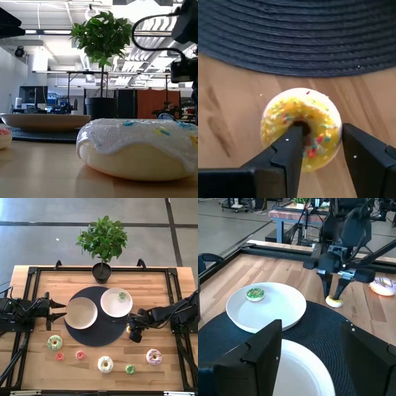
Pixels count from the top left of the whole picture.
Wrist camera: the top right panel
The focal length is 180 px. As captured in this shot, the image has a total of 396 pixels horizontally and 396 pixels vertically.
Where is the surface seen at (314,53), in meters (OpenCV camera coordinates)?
(0.012, -0.029, 0.114)

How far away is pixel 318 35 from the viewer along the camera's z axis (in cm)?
11.3

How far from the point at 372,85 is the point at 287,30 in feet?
0.215

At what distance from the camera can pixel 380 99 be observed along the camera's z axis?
0.366ft

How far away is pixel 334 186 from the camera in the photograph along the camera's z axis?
0.380ft

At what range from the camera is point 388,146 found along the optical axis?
7.2 cm

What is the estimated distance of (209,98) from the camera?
12.7cm

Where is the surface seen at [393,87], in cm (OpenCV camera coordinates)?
(6.2, -0.7, 11.0)

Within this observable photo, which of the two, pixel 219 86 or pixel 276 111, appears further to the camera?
pixel 219 86

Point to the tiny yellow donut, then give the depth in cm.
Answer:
(288, 115), 10.0 cm

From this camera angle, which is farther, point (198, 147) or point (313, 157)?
point (198, 147)

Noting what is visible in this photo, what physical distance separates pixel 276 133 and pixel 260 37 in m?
0.064

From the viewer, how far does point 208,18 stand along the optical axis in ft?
0.406

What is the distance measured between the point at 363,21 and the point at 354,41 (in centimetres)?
1.4

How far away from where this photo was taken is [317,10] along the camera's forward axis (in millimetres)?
114

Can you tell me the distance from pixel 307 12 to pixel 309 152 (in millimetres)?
86

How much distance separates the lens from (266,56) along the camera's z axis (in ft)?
0.386
